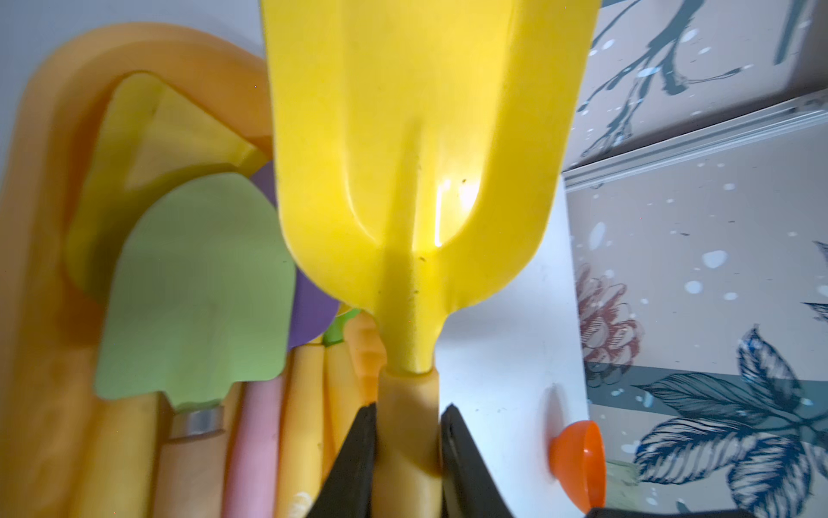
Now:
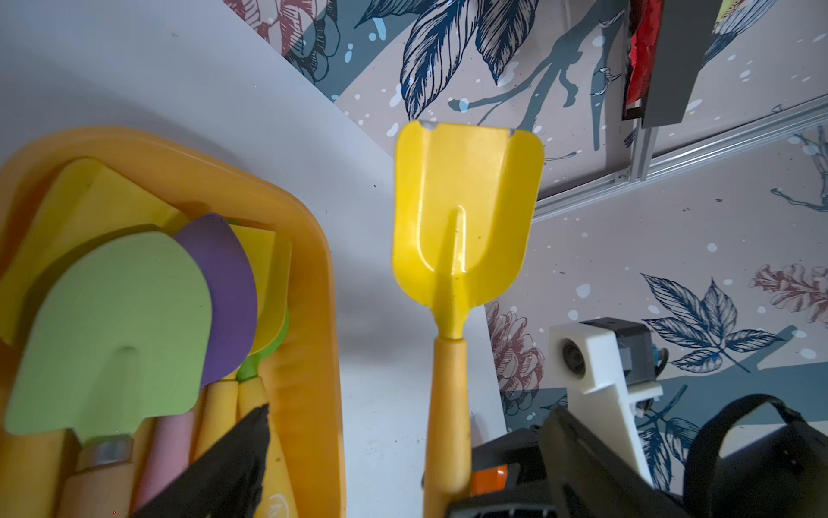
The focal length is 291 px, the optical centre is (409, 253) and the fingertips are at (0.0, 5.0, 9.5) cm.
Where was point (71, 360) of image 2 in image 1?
[157, 321]
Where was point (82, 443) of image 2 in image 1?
[175, 408]
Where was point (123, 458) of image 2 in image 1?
[215, 428]
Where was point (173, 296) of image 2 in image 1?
[253, 252]
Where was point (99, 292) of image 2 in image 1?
[179, 244]
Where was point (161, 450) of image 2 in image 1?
[251, 416]
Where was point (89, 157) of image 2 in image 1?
[148, 72]
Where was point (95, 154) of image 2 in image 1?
[153, 68]
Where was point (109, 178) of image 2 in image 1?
[175, 103]
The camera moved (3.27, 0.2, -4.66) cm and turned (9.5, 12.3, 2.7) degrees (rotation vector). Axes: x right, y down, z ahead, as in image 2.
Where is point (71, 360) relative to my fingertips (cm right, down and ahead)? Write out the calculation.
Match in image 1: (157, 321)
Lens distortion: small
With the camera's turn undone = (157, 321) rotated by (-9.5, -12.3, -2.7) degrees = (0, 420)
Parallax in x = 0 - 71 = -71 px
Pixels from centre = 0 - 409 = -409 px
Depth = (focal length · move right - pixels from centre · move ahead) / parallax = (291 · 3.27 - (-409) · (-4.66)) / (-71) = (951.57 - 1905.94) / (-71) = -954.37 / (-71) = 13.4 cm
Right of the camera ≈ -15.7 cm
Down from the camera ≈ 4.7 cm
From the fingertips = (right, down, depth) - fingertips = (-15.7, 4.7, 13.4) - (0.0, 5.0, 9.5) = (-15.7, -0.3, 3.9) cm
Between the fingers? no
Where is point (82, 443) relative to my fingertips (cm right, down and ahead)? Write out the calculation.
Match in image 1: (175, 408)
Lens distortion: small
With the camera's turn undone = (175, 408) rotated by (-9.5, -12.3, -2.7) degrees = (13, 549)
Parallax in y = 549 - 443 = 106 px
Pixels from centre = 549 - 253 = 296 px
Depth = (focal length · move down - pixels from centre · move ahead) / parallax = (291 · 0.2 - 296 · (-4.66)) / 106 = (58.2 - (-1379.36)) / 106 = 1437.56 / 106 = 13.6 cm
Right of the camera ≈ -15.4 cm
Down from the camera ≈ 8.4 cm
From the fingertips = (right, down, depth) - fingertips = (-15.4, 8.4, 13.6) - (0.0, 5.0, 9.5) = (-15.4, 3.4, 4.1) cm
Between the fingers? no
